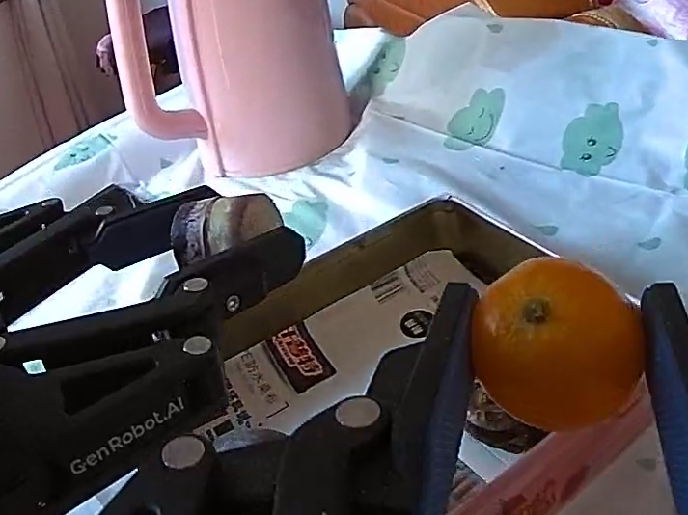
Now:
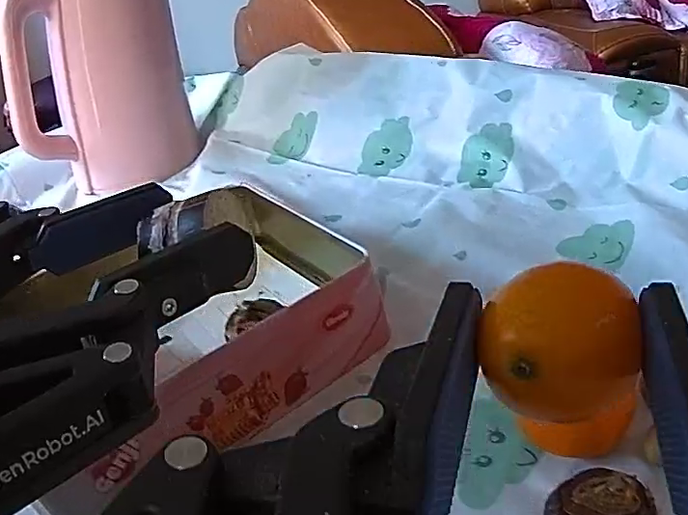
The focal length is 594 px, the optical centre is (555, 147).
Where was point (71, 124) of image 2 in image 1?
[198, 93]
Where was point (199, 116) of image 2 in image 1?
[349, 83]
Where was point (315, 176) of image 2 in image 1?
[509, 170]
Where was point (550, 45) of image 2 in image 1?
[687, 1]
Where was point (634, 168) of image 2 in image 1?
out of view
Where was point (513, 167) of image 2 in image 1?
out of view
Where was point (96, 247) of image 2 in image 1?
moved
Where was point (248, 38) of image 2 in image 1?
out of view
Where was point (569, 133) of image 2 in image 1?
out of view
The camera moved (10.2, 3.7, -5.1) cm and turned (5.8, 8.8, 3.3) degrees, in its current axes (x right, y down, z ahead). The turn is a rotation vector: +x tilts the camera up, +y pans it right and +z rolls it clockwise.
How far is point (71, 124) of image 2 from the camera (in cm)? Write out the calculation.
Same point in image 1: (198, 93)
Lens distortion: too large to triangulate
Depth by eye ~ 39.8 cm
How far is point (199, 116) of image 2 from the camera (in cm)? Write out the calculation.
Same point in image 1: (349, 83)
Lens distortion: too large to triangulate
Depth by eye ~ 55.2 cm
